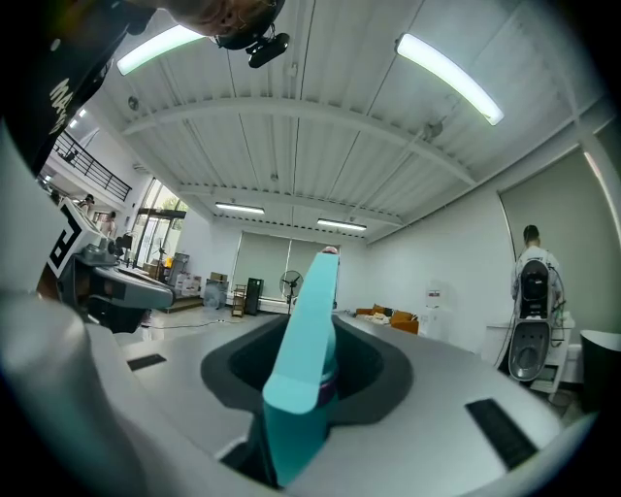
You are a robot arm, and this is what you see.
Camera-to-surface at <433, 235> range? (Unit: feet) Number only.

7.9

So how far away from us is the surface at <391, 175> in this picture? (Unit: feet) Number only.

6.6

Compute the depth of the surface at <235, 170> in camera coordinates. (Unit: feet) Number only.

7.5

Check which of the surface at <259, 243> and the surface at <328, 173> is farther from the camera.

surface at <259, 243>

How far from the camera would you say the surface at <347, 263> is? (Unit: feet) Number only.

15.8

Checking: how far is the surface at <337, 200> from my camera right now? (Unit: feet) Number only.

9.8

